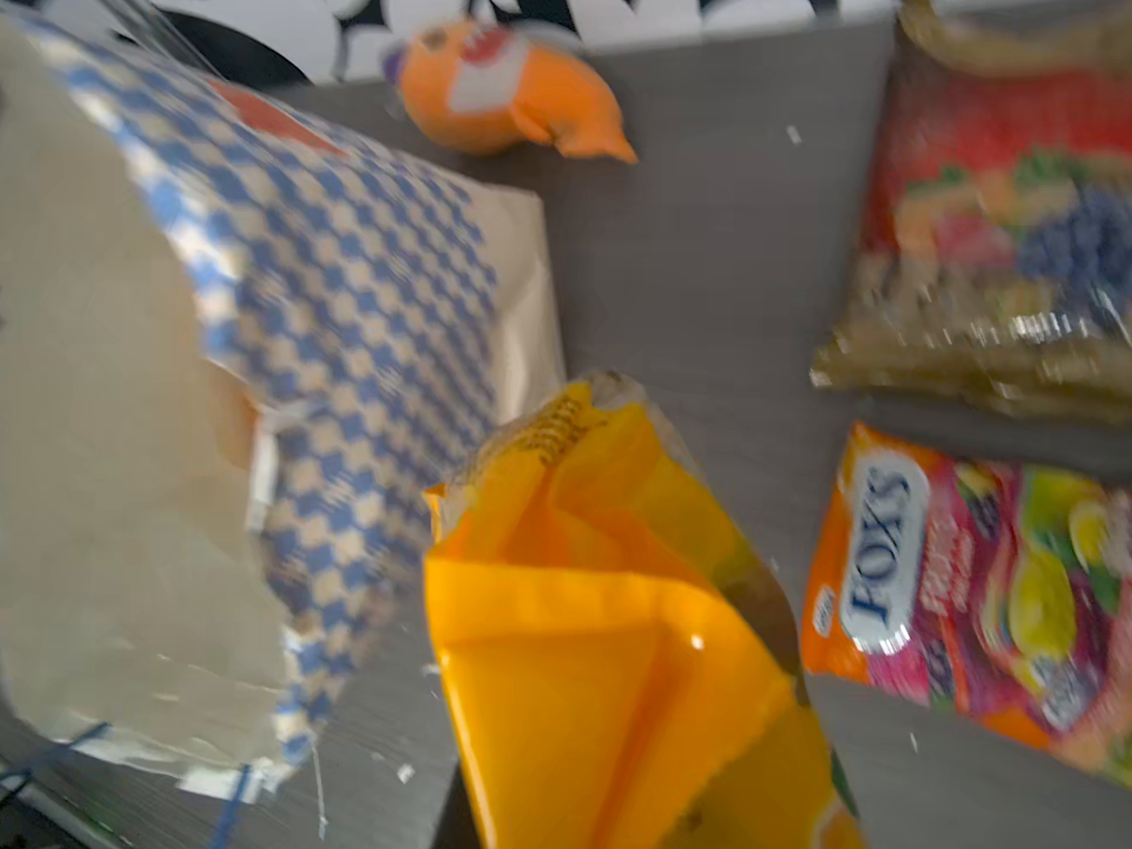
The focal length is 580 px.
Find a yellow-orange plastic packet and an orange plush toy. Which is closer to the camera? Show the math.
Yellow-orange plastic packet: pixel (644, 749), depth ≈ 5.8 cm
Orange plush toy: pixel (488, 91), depth ≈ 48.0 cm
Comparison: 5.8 < 48.0
Answer: yellow-orange plastic packet
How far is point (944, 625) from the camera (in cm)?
30.0
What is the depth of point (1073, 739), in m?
0.275
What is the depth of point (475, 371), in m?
0.331
